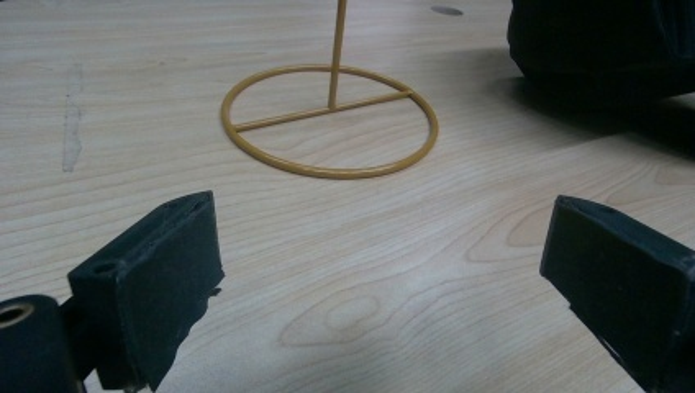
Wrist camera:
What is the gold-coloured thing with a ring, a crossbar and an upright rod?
The base of a wire stand
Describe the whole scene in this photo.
A pale wood-grain tabletop is seen from between two dark gripper fingers. A gold wire stand with a round base sits on it, its upright rod running out of the top of the frame. A black object, only partly in view, is at the upper right.
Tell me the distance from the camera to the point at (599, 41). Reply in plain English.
Measured from the camera, the point at (599, 41) is 253mm away.
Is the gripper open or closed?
The gripper is open.
